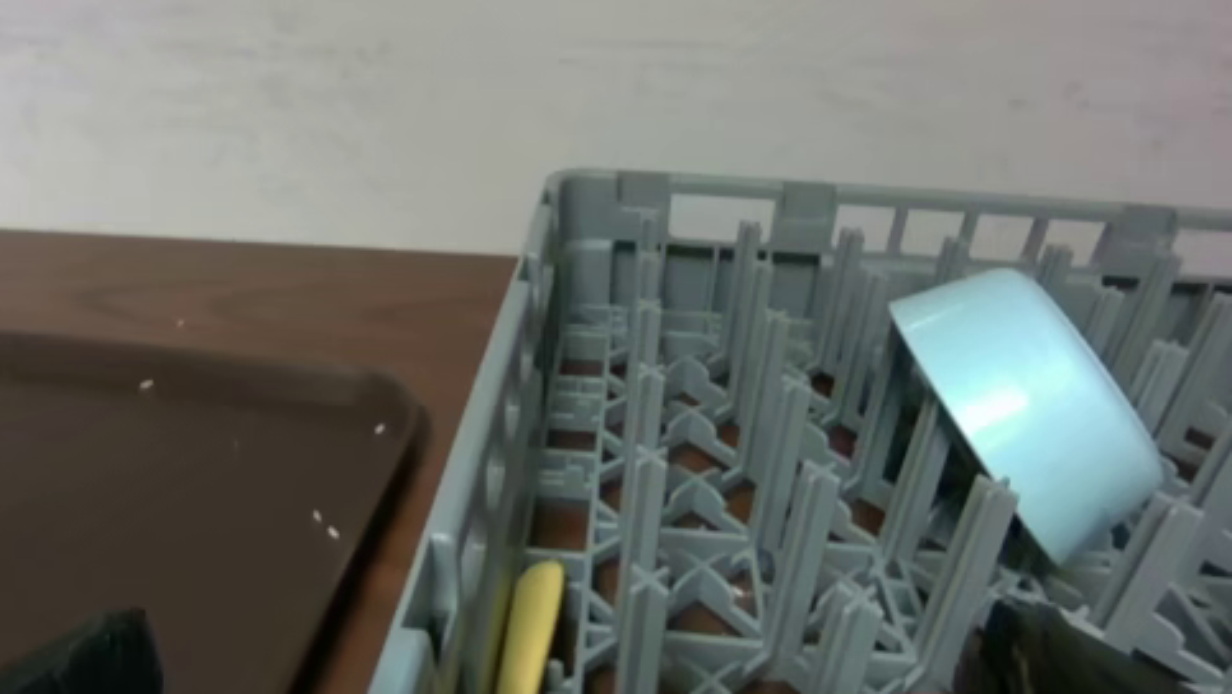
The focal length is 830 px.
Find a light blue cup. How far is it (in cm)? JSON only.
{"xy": [1019, 401], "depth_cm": 28.0}
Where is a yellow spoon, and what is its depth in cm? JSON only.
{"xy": [519, 679], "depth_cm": 26.1}
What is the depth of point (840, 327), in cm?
45.5
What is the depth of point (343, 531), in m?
0.354
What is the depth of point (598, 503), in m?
0.352
